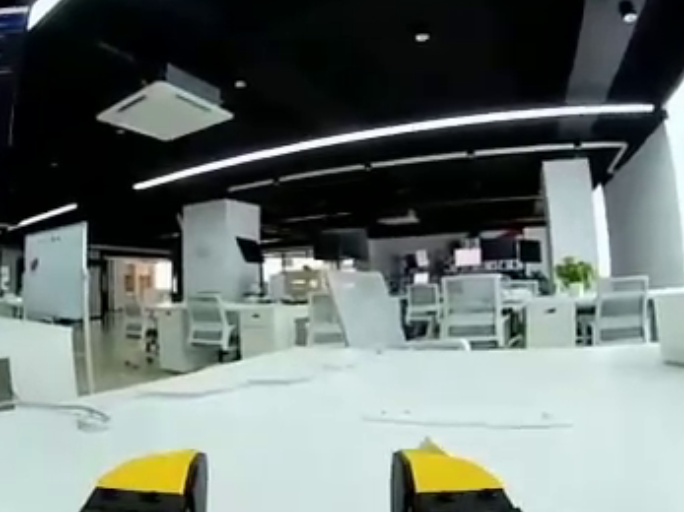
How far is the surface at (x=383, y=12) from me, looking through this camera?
99.5 in.
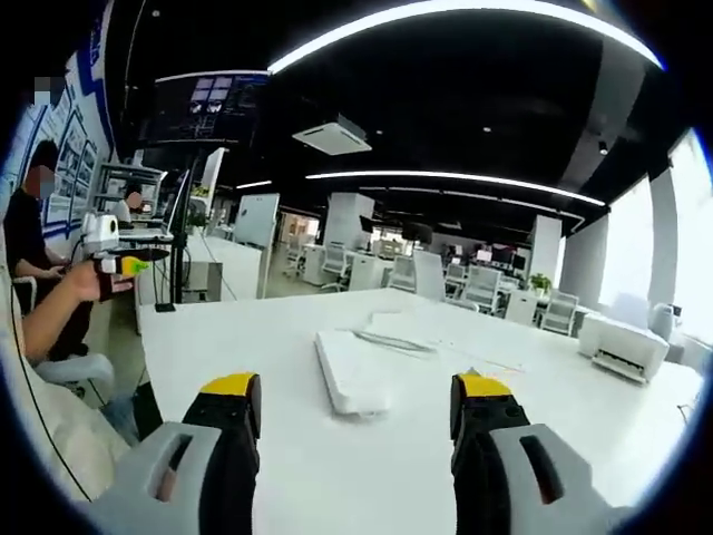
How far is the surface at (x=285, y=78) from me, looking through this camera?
79.4 in.
